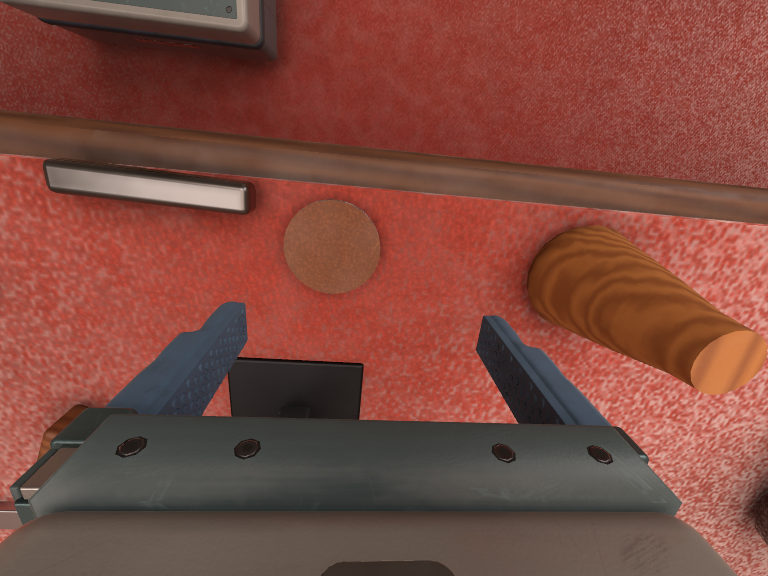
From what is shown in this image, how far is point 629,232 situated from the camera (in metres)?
0.296

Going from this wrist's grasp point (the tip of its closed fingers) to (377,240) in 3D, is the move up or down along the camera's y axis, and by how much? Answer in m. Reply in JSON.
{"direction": "up", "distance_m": 0.058}

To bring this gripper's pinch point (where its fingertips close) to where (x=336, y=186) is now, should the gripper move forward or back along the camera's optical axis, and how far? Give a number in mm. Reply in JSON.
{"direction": "forward", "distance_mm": 107}

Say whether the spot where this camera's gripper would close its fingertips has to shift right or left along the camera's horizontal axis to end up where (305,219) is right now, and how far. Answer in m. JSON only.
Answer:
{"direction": "left", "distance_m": 0.054}

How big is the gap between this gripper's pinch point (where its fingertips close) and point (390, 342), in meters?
0.166

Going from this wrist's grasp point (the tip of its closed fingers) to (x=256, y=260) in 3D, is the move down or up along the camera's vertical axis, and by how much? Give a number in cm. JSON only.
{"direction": "up", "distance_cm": 4.2}

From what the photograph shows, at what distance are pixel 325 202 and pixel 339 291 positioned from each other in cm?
7.6

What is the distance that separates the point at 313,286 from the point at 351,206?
0.076 m

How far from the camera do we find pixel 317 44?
844 mm

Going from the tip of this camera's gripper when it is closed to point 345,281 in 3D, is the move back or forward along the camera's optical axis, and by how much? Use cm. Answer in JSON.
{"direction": "forward", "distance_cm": 13.0}

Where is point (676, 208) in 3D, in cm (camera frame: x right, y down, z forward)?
(25.6, -7.0, 29.7)

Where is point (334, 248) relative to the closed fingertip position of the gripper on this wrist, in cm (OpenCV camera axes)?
(-3.3, -5.2, 11.9)

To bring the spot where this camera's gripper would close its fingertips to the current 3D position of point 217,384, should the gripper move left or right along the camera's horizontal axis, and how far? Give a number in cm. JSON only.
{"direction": "left", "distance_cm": 5.3}

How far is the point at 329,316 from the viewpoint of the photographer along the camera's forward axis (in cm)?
31.1

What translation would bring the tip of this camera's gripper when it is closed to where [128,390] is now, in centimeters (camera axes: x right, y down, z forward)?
(-6.2, 0.9, -6.9)

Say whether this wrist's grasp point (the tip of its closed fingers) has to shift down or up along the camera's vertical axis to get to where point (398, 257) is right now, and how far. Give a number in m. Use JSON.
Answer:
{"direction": "up", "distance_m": 0.045}

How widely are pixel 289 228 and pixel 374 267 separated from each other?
0.251 ft

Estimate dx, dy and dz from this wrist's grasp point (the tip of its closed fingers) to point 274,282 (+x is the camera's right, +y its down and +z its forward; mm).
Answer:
(-87, -24, 133)

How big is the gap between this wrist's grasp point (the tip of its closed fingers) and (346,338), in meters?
0.162

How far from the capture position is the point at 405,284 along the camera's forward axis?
0.994 feet
